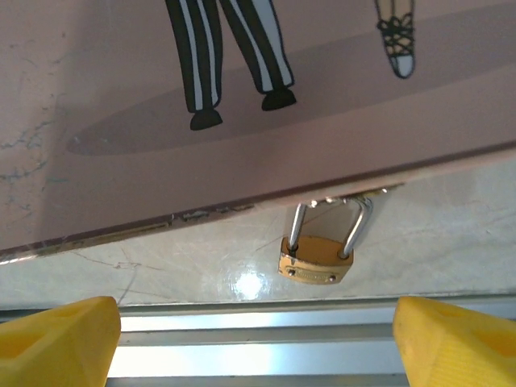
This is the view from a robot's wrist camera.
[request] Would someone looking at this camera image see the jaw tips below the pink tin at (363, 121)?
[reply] Yes.
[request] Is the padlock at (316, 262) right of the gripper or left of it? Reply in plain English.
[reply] Relative to the gripper, the padlock at (316, 262) is on the right.
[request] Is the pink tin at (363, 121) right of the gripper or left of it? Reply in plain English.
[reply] Relative to the gripper, the pink tin at (363, 121) is on the right.
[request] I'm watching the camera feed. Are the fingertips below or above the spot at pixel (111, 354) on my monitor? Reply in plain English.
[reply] In the camera image, the fingertips are above the spot at pixel (111, 354).
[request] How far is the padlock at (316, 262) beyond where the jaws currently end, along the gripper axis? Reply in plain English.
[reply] Counting only the direction the gripper points, the padlock at (316, 262) is ahead of the jaw tips by 0.037 meters.
